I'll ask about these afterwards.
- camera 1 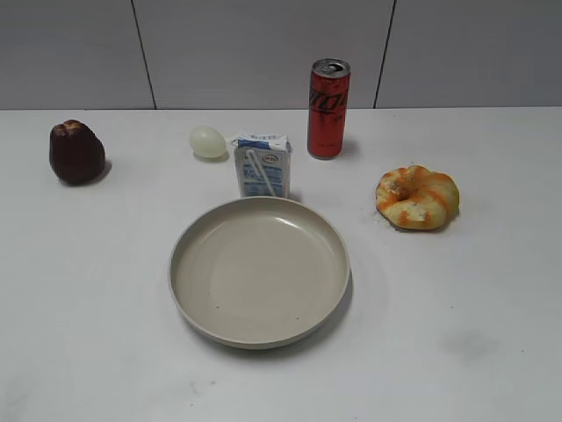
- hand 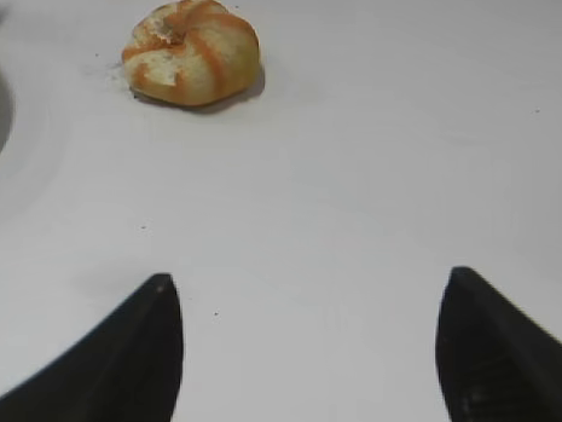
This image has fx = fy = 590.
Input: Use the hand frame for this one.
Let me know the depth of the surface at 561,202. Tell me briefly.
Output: 0.42m.
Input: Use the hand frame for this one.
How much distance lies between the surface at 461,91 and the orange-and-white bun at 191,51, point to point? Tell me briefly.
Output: About 0.22m, straight-line.
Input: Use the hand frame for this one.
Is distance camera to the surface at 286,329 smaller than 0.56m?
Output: Yes.
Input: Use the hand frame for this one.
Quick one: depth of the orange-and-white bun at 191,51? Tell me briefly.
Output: The camera is 0.44m from the orange-and-white bun at 191,51.
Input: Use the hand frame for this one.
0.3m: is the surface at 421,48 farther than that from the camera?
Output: Yes.
